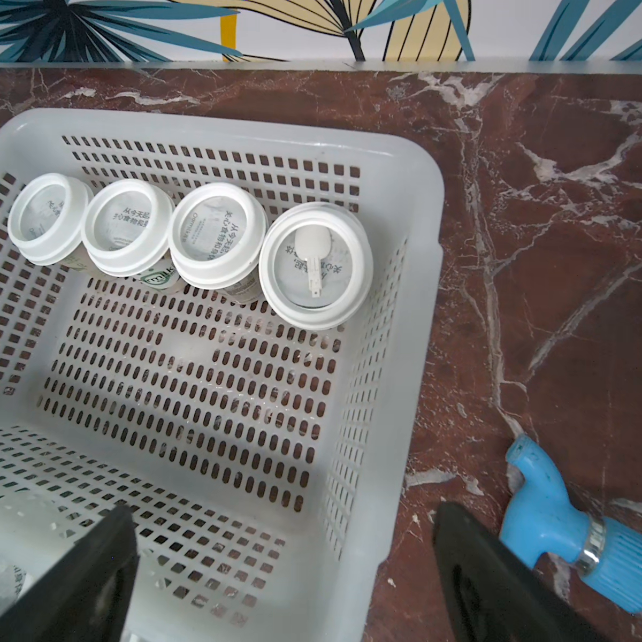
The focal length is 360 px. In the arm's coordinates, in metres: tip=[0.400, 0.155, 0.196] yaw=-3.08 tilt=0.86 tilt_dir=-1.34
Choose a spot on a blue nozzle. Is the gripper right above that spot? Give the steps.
Blue nozzle: pixel (546, 517)
Spot straight below the gripper: (328, 493)
Offset right in the image ≈ 0.125 m
Offset up in the image ≈ -0.012 m
Image right, in the arm's axes = (cos(yaw), sin(yaw)) = (cos(-3.08), sin(-3.08)) = (-0.998, -0.062)
Image up, in the arm's axes = (-sin(yaw), cos(yaw)) = (0.062, -0.998)
Move = offset right · image right + offset up · image up = 0.125 · (-0.998, -0.062) + (-0.012) · (0.062, -0.998) = (-0.125, 0.004) m
Goal = tip + move = (0.400, 0.155) + (-0.125, 0.004) = (0.275, 0.159) m
Length of the move = √((-0.125)² + 0.004²) = 0.125 m
Lined up (within 0.02 m)? 0.125 ≥ 0.02, so no
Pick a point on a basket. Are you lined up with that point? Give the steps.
Basket: pixel (222, 124)
Spot straight below the gripper: (328, 493)
Offset right in the image ≈ -0.056 m
Offset up in the image ≈ 0.213 m
Image right, in the arm's axes = (cos(yaw), sin(yaw)) = (cos(-3.08), sin(-3.08)) = (-0.998, -0.062)
Image up, in the arm's axes = (-sin(yaw), cos(yaw)) = (0.062, -0.998)
Move = offset right · image right + offset up · image up = -0.056 · (-0.998, -0.062) + 0.213 · (0.062, -0.998) = (0.069, -0.209) m
Goal = tip + move = (0.400, 0.155) + (0.069, -0.209) = (0.469, -0.054) m
Length of the move = √(0.069² + (-0.209)²) = 0.220 m
Lined up (within 0.02 m)? 0.220 ≥ 0.02, so no
